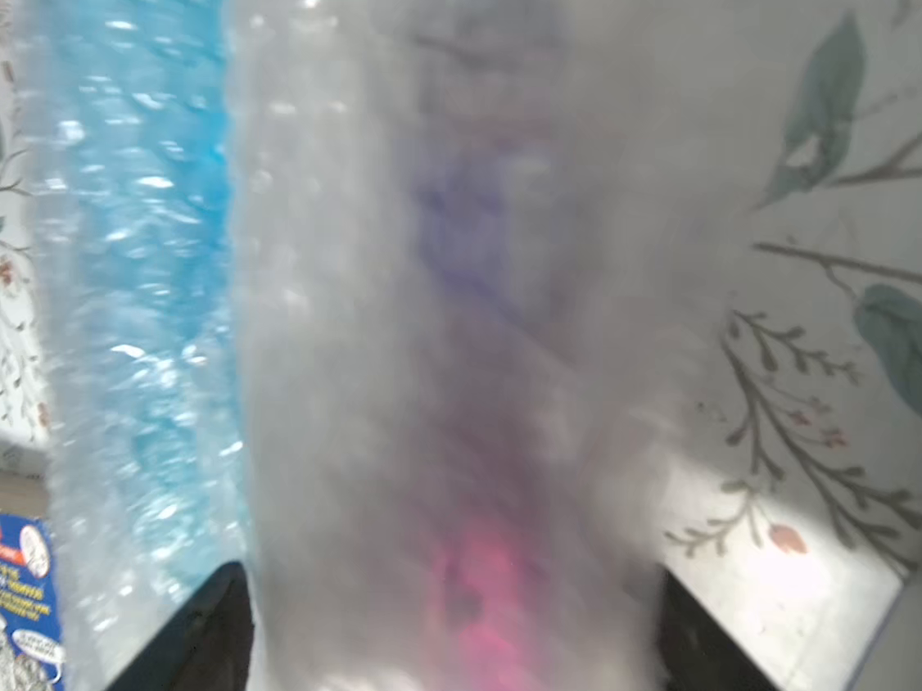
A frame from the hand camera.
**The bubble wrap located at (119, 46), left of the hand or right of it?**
left

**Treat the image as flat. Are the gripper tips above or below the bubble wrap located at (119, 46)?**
below

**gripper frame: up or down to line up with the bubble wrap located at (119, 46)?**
up

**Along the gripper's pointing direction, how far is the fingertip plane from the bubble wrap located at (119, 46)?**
0.037 m

